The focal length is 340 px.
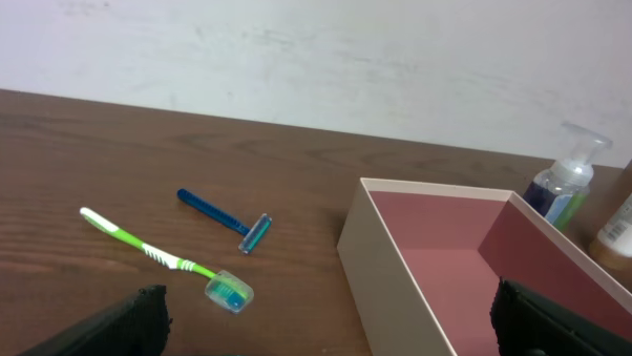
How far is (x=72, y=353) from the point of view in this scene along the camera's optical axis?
0.210 ft

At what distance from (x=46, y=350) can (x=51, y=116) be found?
54.0cm

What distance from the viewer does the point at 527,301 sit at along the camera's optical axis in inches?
3.11

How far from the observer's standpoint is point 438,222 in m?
0.389

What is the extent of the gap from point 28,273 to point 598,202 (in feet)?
2.842

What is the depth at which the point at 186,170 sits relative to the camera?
1.456 ft

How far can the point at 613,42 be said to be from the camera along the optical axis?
0.652 meters

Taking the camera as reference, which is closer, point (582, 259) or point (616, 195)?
point (582, 259)

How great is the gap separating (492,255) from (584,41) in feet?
1.748

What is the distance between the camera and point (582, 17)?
61.1 centimetres

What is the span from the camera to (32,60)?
0.502m

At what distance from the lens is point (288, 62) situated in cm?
56.7

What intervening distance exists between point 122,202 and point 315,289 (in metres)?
0.227

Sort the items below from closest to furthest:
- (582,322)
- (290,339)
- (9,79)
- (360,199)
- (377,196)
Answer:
(582,322), (290,339), (360,199), (377,196), (9,79)

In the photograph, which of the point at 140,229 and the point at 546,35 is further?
the point at 546,35

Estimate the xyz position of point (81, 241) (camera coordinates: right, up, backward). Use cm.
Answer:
(-21.5, -5.8, -31.5)

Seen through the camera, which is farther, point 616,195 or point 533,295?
point 616,195

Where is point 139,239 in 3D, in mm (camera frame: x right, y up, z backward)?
(-164, -58, -319)

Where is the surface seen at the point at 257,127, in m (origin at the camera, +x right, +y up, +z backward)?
(-0.101, 0.087, -0.595)

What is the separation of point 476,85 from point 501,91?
0.063 metres

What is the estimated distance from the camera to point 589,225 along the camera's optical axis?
55.4 centimetres

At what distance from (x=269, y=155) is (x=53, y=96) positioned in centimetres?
35.0

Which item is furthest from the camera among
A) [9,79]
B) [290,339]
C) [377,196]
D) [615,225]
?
[9,79]
